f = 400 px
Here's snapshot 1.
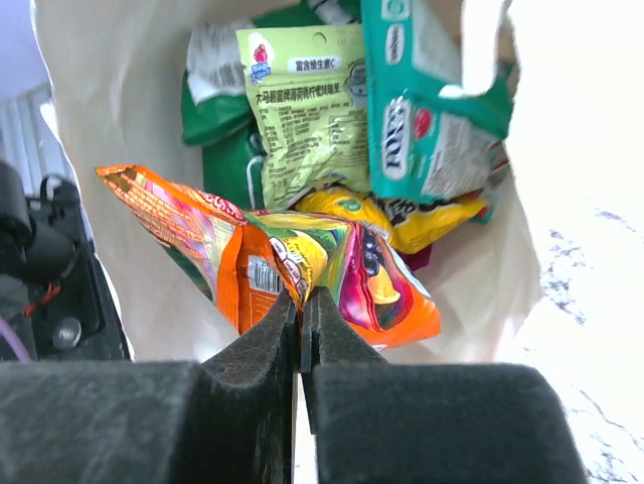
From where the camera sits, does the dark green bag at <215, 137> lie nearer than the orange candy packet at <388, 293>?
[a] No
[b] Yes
[a]
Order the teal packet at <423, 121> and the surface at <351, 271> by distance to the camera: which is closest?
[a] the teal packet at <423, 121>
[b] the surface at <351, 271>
[b]
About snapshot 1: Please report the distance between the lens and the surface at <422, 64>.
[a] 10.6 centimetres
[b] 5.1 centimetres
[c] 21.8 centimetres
[c]
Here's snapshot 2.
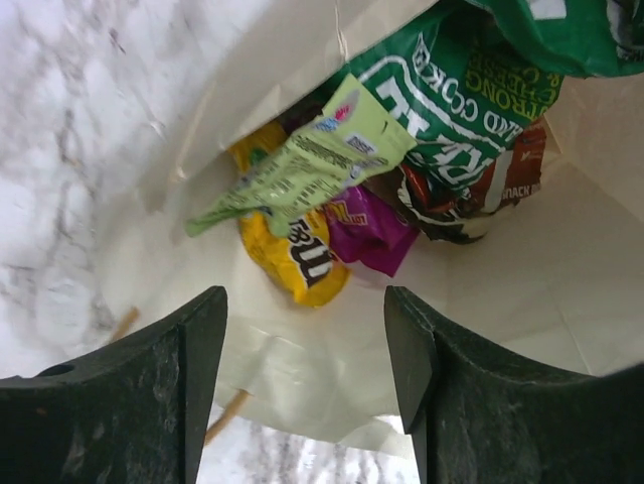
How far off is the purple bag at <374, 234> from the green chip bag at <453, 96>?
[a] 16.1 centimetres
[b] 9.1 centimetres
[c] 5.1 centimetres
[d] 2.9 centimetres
[b]
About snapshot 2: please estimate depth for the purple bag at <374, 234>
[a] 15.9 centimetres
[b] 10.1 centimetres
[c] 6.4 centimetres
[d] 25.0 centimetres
[d]
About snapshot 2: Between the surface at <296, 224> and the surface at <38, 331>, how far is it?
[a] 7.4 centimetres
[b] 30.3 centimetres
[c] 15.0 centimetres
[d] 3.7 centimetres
[c]
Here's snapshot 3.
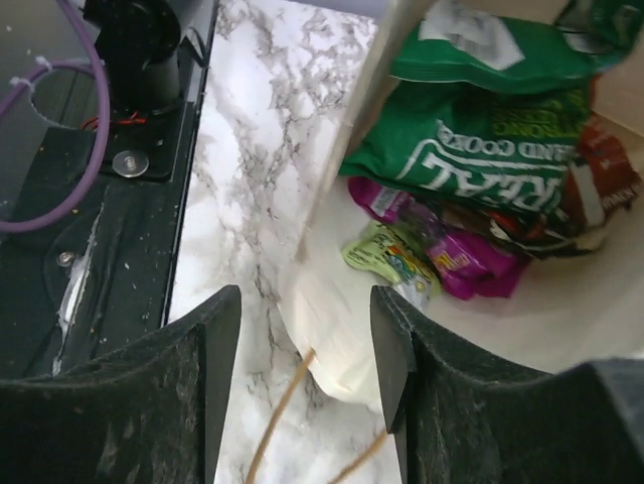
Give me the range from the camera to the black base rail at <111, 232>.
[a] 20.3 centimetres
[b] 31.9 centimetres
[b]
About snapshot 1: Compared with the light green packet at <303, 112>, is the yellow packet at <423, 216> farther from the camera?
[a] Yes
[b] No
[a]
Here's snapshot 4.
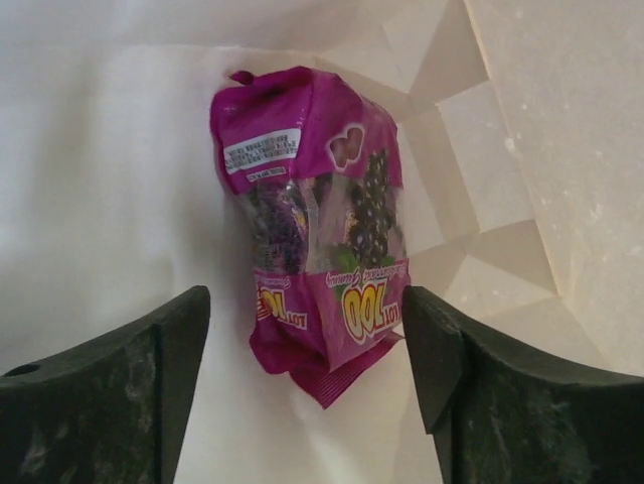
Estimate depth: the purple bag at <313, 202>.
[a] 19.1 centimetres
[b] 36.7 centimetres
[a]
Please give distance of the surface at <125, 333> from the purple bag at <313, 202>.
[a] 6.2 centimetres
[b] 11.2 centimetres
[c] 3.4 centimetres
[b]
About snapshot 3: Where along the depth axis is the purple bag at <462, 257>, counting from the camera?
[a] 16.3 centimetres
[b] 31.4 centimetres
[b]
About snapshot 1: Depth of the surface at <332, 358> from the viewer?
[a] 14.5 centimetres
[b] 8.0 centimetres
[b]
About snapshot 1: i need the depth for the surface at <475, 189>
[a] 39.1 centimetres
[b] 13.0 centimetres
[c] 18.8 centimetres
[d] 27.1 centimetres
[d]
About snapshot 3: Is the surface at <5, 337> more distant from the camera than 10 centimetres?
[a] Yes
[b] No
[a]
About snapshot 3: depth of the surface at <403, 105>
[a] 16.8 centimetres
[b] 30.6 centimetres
[b]
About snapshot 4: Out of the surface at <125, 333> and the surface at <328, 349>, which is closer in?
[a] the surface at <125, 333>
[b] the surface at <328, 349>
[a]
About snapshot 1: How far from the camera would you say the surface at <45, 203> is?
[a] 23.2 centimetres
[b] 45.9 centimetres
[b]
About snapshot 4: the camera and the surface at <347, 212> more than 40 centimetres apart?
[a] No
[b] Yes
[a]
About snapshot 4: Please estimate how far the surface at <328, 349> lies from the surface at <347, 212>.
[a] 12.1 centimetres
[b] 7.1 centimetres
[b]
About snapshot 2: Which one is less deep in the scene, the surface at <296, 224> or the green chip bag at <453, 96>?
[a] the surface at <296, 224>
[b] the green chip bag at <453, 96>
[b]
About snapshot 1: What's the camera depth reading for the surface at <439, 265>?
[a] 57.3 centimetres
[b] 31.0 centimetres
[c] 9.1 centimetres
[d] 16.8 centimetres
[b]
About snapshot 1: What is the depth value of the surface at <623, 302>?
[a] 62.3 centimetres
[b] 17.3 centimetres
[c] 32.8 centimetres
[c]
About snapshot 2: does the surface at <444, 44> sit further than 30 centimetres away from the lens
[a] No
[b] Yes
[a]
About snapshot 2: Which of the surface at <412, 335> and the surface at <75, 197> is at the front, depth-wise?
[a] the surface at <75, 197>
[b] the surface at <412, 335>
[b]
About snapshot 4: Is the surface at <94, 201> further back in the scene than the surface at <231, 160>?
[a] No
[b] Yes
[a]
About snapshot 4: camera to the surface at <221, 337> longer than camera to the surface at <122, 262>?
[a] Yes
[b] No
[a]
